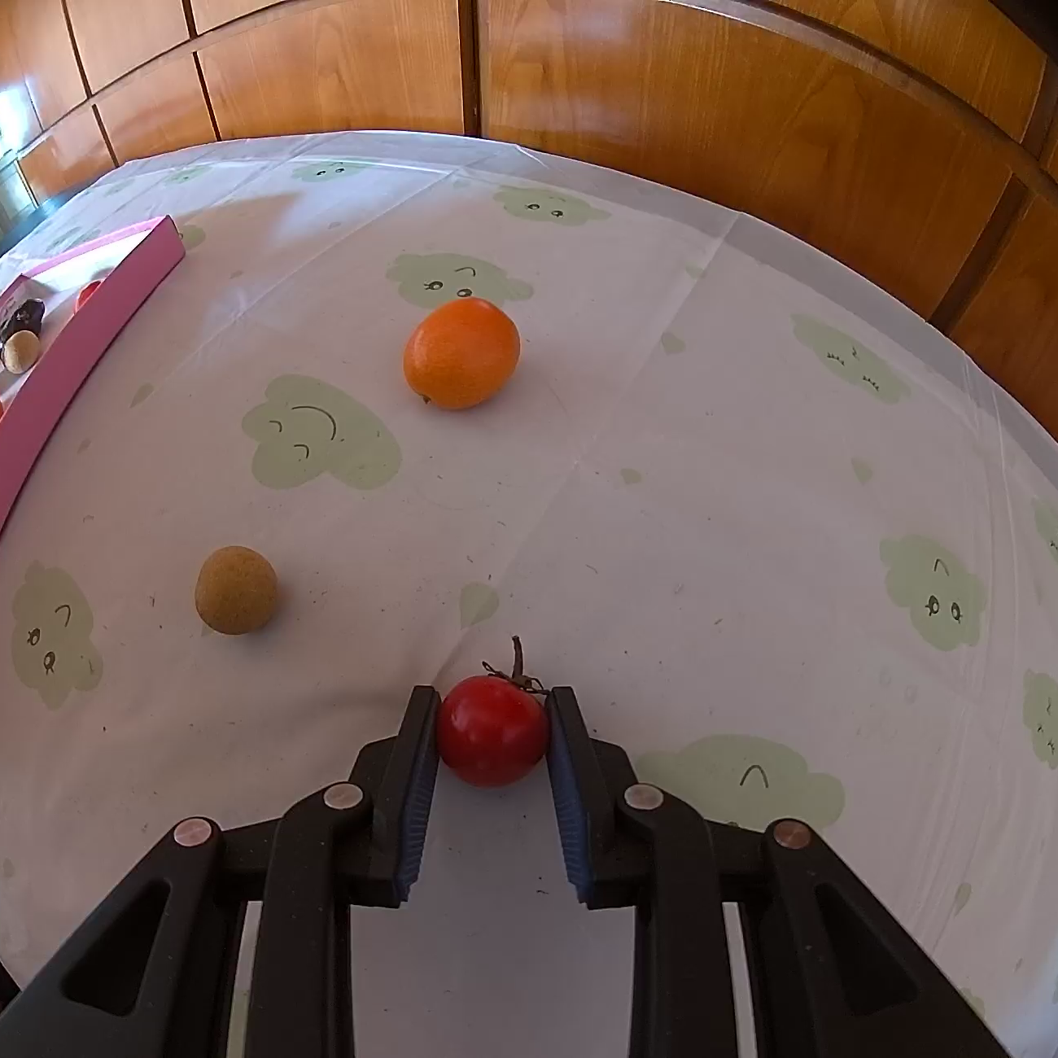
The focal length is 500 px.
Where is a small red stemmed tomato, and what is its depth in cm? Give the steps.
Pixel: (493, 730)
Opposite edges: (464, 679), (535, 766)
Size in the image = √((535 − 464)² + (766 − 679)²) = 112 px
True size ≈ 2.6 cm
Depth = focal length × true size ÷ size in the image = 500 × 2.6 ÷ 112 = 11.6 cm
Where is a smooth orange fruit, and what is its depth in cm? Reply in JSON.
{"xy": [462, 353], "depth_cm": 14.4}
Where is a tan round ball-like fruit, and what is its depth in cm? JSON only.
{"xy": [235, 589], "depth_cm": 11.7}
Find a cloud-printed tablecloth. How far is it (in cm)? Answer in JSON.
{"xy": [665, 487], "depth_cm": 15.2}
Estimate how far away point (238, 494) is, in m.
0.15
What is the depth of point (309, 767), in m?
0.12
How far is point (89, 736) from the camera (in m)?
0.12
